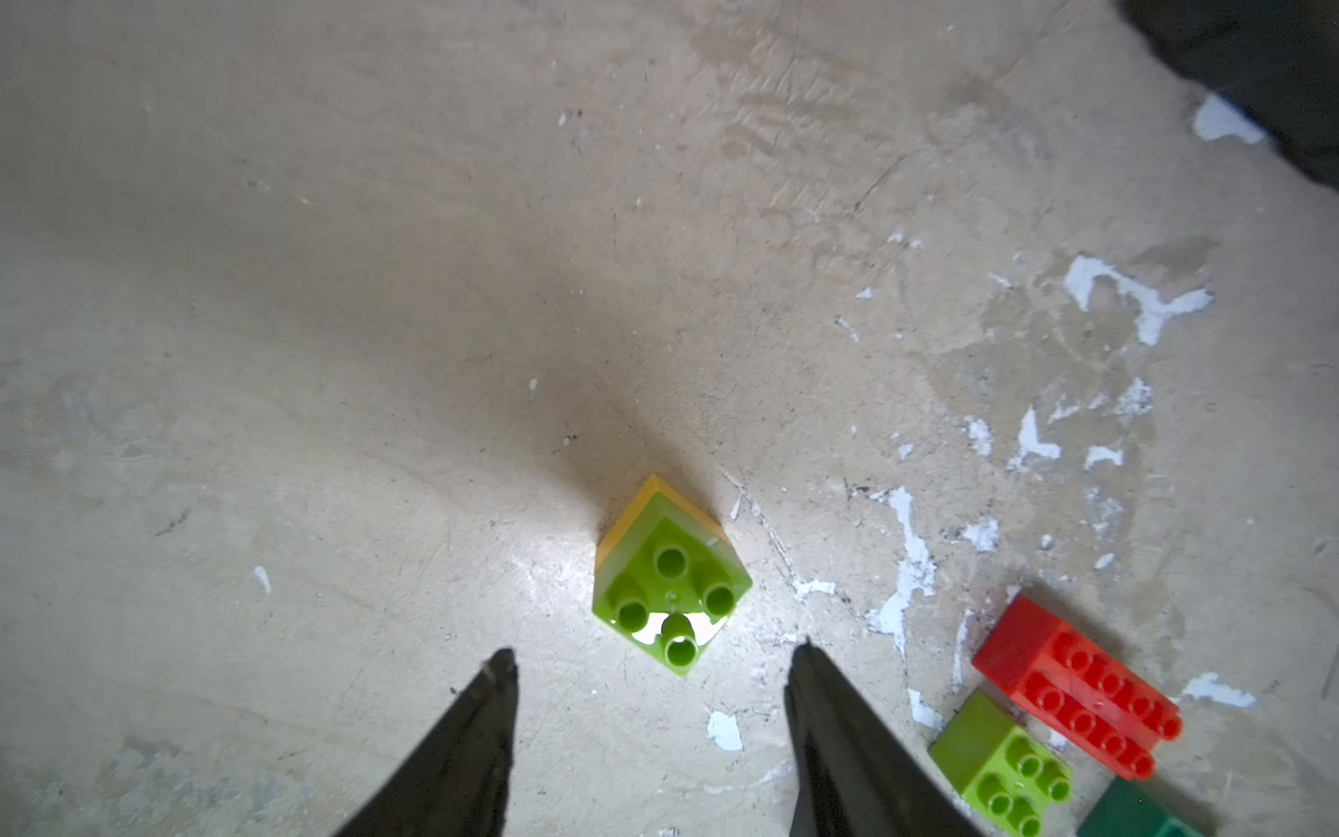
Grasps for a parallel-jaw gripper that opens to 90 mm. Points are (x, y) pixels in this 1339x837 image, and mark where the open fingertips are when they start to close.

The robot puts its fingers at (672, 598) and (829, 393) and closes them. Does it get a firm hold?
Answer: No

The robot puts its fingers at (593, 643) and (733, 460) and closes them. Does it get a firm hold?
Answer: Yes

